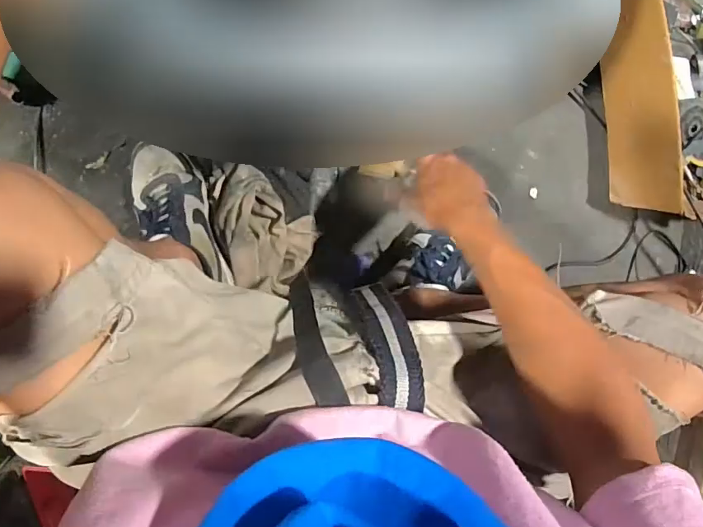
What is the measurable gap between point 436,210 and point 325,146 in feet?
0.800

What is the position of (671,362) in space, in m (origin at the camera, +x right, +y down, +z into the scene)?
(0.275, 0.071, 0.363)

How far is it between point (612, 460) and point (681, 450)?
650 millimetres

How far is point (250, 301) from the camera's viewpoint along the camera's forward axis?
44.3 centimetres

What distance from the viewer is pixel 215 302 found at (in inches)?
15.35

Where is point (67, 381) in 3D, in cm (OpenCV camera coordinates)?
(-16.6, 6.5, 25.7)

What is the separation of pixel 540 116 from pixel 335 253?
0.371m

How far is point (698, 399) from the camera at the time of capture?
364 mm

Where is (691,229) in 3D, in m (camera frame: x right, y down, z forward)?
(0.614, -0.087, 0.763)

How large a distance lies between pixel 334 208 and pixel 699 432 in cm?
73.7

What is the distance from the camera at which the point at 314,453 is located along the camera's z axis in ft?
0.787

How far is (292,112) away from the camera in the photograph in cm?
64.7

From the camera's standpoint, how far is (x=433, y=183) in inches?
19.63

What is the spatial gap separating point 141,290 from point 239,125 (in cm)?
38.0

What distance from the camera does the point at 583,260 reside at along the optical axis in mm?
757

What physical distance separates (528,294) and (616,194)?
405mm

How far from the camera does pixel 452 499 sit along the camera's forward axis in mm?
218

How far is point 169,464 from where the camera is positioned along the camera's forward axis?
28.7 centimetres
